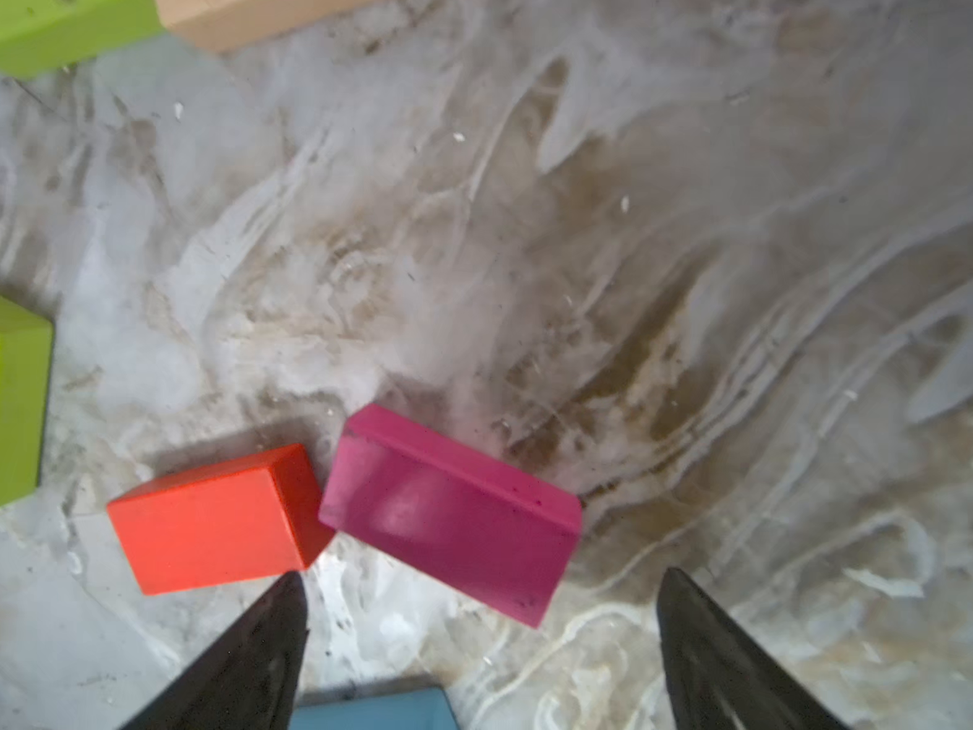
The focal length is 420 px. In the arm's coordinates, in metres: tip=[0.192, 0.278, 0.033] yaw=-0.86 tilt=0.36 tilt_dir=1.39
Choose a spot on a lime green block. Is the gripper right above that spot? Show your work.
Lime green block: pixel (16, 30)
Going straight down, the gripper lands at: (487, 589)
Gap right in the picture ~ -0.110 m
Gap up in the picture ~ 0.119 m
Picture right, in the arm's axes = (cos(yaw), sin(yaw)) = (cos(-0.86), sin(-0.86)) = (0.652, -0.758)
Picture up, in the arm's axes = (-sin(yaw), cos(yaw)) = (0.758, 0.652)
Move = gap right * picture right + gap up * picture up = -0.110 * (0.652, -0.758) + 0.119 * (0.758, 0.652) = (0.018, 0.161) m
New position = tip + move = (0.192, 0.278) + (0.018, 0.161) = (0.210, 0.439) m
Length of the move = sqrt(0.018**2 + 0.161**2) = 0.162 m
Lined up (within 0.02 m)? 0.162 >= 0.02, so no
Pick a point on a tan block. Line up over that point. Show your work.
Tan block: pixel (222, 20)
Going straight down, the gripper lands at: (487, 589)
Gap right in the picture ~ -0.060 m
Gap up in the picture ~ 0.117 m
Picture right, in the arm's axes = (cos(yaw), sin(yaw)) = (cos(-0.86), sin(-0.86)) = (0.652, -0.758)
Picture up, in the arm's axes = (-sin(yaw), cos(yaw)) = (0.758, 0.652)
Move = gap right * picture right + gap up * picture up = -0.060 * (0.652, -0.758) + 0.117 * (0.758, 0.652) = (0.050, 0.122) m
New position = tip + move = (0.192, 0.278) + (0.050, 0.122) = (0.242, 0.400) m
Length of the move = sqrt(0.050**2 + 0.122**2) = 0.132 m
Already lined up (within 0.02 m)? 0.132 >= 0.02, so no
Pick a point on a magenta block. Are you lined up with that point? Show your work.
Magenta block: pixel (453, 511)
Going straight down, the gripper lands at: (487, 589)
Gap right in the picture ~ -0.008 m
Gap up in the picture ~ 0.018 m
Picture right, in the arm's axes = (cos(yaw), sin(yaw)) = (cos(-0.86), sin(-0.86)) = (0.652, -0.758)
Picture up, in the arm's axes = (-sin(yaw), cos(yaw)) = (0.758, 0.652)
Move = gap right * picture right + gap up * picture up = -0.008 * (0.652, -0.758) + 0.018 * (0.758, 0.652) = (0.008, 0.018) m
New position = tip + move = (0.192, 0.278) + (0.008, 0.018) = (0.200, 0.296) m
Length of the move = sqrt(0.008**2 + 0.018**2) = 0.01970 m
Lined up (within 0.02 m)? 0.01970 < 0.02, so yes
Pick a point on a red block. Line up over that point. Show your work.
Red block: pixel (214, 524)
Going straight down, the gripper lands at: (487, 589)
Gap right in the picture ~ -0.077 m
Gap up in the picture ~ 0.004 m
Picture right, in the arm's axes = (cos(yaw), sin(yaw)) = (cos(-0.86), sin(-0.86)) = (0.652, -0.758)
Picture up, in the arm's axes = (-sin(yaw), cos(yaw)) = (0.758, 0.652)
Move = gap right * picture right + gap up * picture up = -0.077 * (0.652, -0.758) + 0.004 * (0.758, 0.652) = (-0.047, 0.061) m
New position = tip + move = (0.192, 0.278) + (-0.047, 0.061) = (0.145, 0.339) m
Length of the move = sqrt((-0.047)**2 + 0.061**2) = 0.077 m
Already lined up (within 0.02 m)? 0.077 >= 0.02, so no
